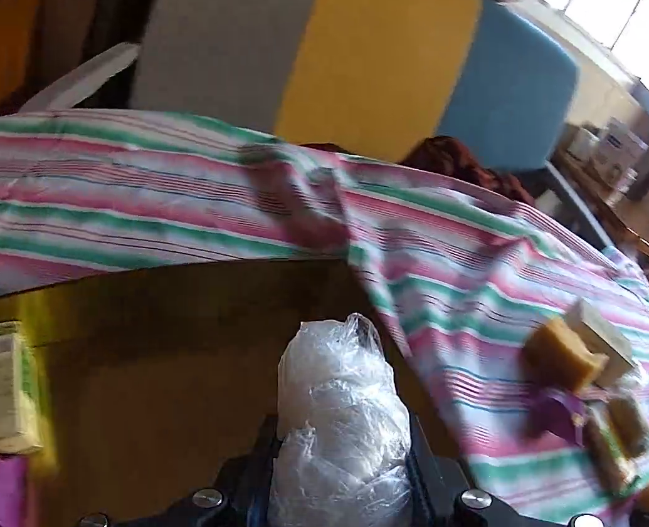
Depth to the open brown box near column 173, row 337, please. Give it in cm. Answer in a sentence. The estimated depth of the open brown box near column 173, row 337 from the camera is 24.1 cm.
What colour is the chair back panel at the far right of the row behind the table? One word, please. Blue
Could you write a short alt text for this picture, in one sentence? A gripper holds a clear plastic-wrapped bundle over a table with a striped cloth and assorted small items.
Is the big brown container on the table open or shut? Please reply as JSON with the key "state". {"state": "open"}
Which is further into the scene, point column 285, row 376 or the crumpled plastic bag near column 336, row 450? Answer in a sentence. Seen from the camera, of point column 285, row 376 and the crumpled plastic bag near column 336, row 450 the further one is point column 285, row 376.
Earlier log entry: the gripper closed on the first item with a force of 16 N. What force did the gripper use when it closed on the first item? 16 N
